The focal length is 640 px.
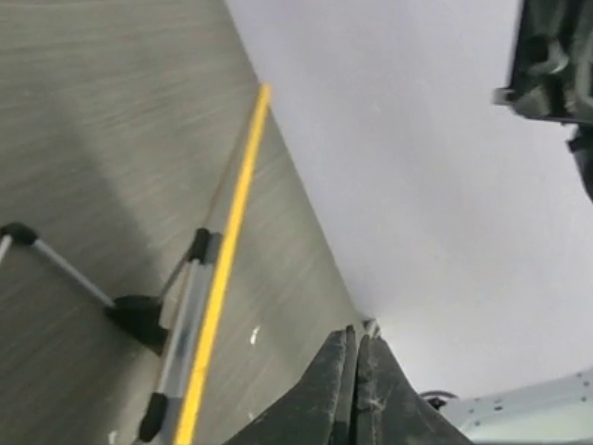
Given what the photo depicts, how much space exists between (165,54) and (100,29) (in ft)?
0.315

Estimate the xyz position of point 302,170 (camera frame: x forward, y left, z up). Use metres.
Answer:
(0.943, -0.012, 0.074)

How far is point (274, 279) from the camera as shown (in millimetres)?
756

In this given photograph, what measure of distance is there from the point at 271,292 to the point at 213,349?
147mm

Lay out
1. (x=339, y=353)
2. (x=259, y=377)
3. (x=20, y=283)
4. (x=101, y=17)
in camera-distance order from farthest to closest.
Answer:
1. (x=259, y=377)
2. (x=101, y=17)
3. (x=20, y=283)
4. (x=339, y=353)

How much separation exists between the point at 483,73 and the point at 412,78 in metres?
0.094

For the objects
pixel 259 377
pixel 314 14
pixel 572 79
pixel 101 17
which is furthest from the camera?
pixel 314 14

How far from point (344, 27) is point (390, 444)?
2.749 feet

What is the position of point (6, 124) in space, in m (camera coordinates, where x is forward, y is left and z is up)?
(0.479, 0.202, 0.068)

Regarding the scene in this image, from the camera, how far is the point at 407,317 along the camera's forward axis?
97.7cm

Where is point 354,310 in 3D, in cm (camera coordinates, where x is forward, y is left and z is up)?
(95.8, -8.9, -13.2)

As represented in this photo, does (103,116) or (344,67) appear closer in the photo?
(103,116)

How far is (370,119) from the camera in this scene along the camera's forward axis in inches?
35.15

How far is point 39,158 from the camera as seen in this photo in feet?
1.622

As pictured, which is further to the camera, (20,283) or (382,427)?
(20,283)

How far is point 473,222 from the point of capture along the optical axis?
0.898m

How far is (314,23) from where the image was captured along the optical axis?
34.38 inches

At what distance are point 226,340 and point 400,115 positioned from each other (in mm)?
417

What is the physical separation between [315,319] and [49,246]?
1.376ft

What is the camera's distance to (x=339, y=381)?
103 mm

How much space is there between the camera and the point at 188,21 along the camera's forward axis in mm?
768

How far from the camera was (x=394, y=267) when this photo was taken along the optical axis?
95.5cm

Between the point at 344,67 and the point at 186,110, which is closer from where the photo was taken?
the point at 186,110
